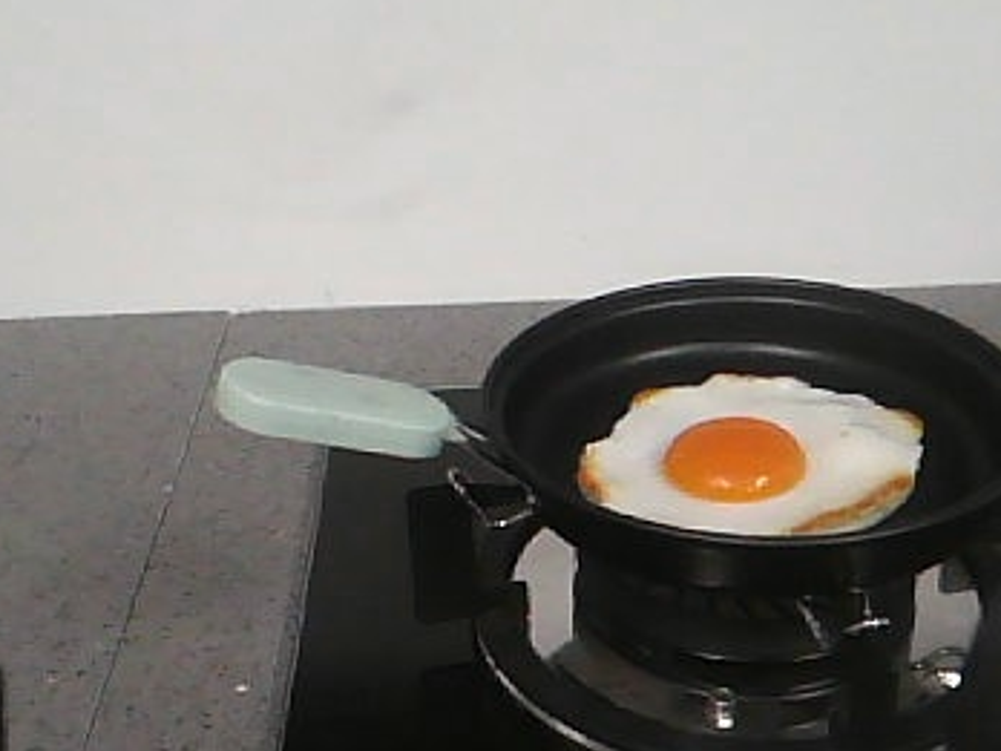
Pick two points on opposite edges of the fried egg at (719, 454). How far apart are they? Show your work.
True size ≈ 10.1 cm
Edges: (582, 454), (921, 454)
Size in the image = 921 - 582 = 339 px
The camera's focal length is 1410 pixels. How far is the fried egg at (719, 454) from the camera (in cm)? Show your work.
Depth = focal length * true size / size in the image = 1410 * 10.1 / 339 = 42.0 cm
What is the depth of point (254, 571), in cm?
51.2
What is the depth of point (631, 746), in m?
0.404
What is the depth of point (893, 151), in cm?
68.6
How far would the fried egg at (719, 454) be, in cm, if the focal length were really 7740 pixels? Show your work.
Depth = focal length * true size / size in the image = 7740 * 10.1 / 339 = 230.6 cm
